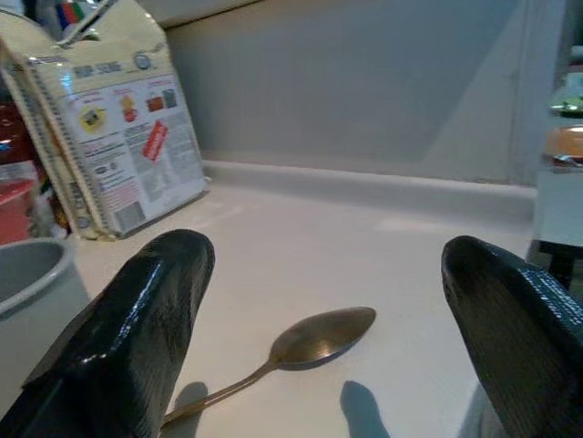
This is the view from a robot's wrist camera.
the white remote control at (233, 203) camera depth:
Not in frame.
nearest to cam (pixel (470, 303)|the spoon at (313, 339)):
Pixel (470, 303).
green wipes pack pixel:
Green wipes pack not found.
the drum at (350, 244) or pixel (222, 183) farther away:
Not in view.
